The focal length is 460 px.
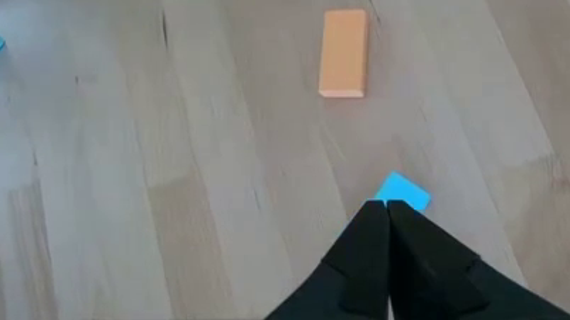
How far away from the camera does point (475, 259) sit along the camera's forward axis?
69mm

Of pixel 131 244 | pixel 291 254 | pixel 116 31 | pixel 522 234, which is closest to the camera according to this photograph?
pixel 522 234

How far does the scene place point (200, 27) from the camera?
0.381 m

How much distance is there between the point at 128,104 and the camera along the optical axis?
39.2 cm

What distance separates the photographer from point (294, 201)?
328 millimetres

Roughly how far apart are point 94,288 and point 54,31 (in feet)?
0.745

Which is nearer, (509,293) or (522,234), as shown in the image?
(509,293)

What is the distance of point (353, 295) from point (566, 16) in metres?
0.307

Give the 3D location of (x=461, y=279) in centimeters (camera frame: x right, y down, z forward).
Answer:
(2.6, 1.7, 6.5)

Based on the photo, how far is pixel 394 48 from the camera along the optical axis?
322 mm

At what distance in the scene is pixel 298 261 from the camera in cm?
32.0

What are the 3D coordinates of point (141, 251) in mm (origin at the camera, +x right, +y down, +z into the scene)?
(-106, 68, 364)

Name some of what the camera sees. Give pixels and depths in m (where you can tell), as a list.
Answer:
- orange block (345,53): 0.321 m
- teal block (404,193)

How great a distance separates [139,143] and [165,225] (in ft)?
0.230

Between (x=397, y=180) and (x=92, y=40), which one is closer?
(x=397, y=180)

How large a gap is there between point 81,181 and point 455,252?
37.1 cm

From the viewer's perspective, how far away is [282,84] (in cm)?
34.7

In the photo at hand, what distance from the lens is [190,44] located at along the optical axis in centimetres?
38.2
